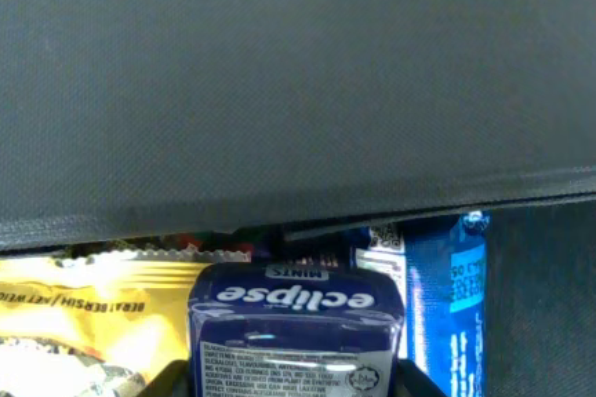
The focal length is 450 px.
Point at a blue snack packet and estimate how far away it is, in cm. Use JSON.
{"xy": [297, 326], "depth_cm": 7.9}
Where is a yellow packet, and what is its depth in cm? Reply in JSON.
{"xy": [26, 341], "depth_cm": 11.7}
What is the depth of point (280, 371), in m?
0.081
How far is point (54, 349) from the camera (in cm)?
11.6
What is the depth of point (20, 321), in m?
0.117
